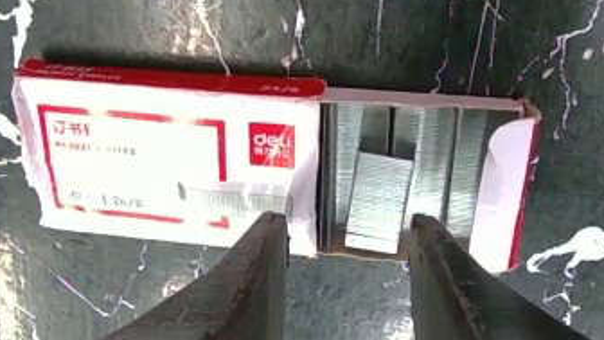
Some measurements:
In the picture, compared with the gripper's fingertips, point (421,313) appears lower.
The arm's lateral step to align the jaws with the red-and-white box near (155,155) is 0.043 meters to the left.
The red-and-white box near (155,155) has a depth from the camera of 0.155 meters.
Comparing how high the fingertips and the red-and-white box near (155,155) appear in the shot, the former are lower.
